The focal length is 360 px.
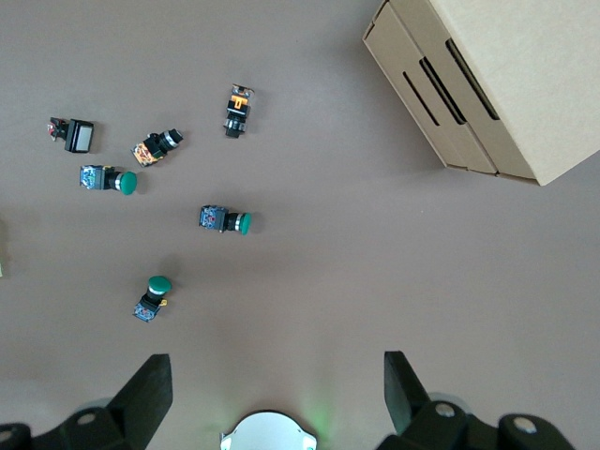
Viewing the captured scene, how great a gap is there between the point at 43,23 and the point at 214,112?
0.283 m

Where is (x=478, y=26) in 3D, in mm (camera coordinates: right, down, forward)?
(155, -176, 315)

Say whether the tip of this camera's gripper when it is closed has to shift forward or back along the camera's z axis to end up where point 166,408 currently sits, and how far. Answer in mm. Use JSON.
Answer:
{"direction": "back", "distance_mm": 21}

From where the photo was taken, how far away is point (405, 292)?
2.114 ft

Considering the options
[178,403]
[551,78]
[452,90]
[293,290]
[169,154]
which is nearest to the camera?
[551,78]

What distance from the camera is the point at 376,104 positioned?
0.570 meters

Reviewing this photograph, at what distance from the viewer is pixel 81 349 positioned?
2.216ft

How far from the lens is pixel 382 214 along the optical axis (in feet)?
2.006

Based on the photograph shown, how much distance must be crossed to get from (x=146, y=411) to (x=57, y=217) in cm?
61.7

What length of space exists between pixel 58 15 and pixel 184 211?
0.345 metres

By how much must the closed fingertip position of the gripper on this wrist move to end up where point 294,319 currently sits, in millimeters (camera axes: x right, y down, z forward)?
(-3, 108, 495)

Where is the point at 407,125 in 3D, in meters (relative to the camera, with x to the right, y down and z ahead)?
(0.168, -0.162, 0.577)

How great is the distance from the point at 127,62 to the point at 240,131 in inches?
8.09

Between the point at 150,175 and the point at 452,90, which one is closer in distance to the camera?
the point at 452,90

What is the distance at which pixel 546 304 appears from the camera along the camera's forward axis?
64.8cm

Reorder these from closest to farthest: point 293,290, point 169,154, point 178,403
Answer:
point 169,154
point 293,290
point 178,403

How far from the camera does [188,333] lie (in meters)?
0.666

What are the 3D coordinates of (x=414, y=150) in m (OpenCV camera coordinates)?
(0.182, -0.123, 0.587)

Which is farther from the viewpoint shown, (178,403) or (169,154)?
(178,403)

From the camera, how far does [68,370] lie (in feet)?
2.252

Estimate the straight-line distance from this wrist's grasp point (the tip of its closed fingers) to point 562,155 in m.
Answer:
0.337

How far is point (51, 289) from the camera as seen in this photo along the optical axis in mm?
648

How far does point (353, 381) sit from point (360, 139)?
17.59 inches

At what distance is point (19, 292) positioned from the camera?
649 millimetres

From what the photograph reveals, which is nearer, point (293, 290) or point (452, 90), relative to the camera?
point (452, 90)

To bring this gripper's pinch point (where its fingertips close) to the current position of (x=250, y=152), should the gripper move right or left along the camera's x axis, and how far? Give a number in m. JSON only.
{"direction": "left", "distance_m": 0.073}

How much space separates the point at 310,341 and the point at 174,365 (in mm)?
262
